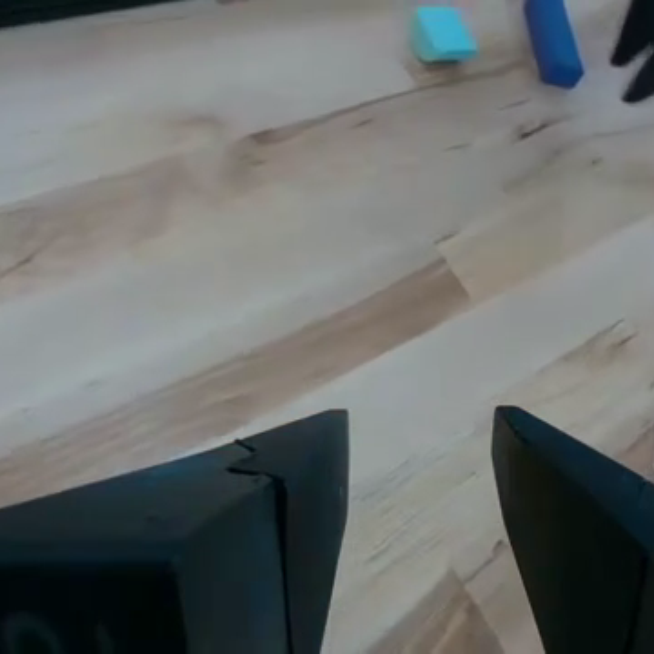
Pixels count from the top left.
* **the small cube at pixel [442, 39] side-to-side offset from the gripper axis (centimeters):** right by 3
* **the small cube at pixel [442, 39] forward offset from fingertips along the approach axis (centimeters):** 29
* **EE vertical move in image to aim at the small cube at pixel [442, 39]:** up
